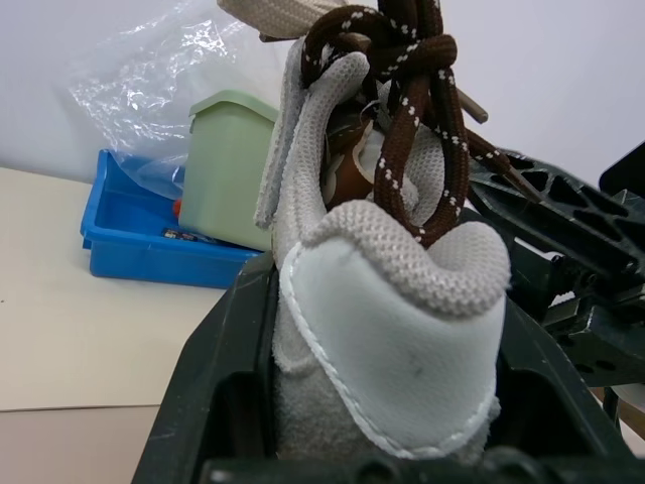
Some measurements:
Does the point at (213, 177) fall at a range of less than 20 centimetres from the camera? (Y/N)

N

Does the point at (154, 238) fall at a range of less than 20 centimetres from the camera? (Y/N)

N

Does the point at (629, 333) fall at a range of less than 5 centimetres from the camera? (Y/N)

N

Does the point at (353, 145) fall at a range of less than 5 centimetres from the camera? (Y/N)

N

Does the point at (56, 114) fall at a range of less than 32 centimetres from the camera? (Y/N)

N

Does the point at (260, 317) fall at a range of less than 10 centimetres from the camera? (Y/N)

Y

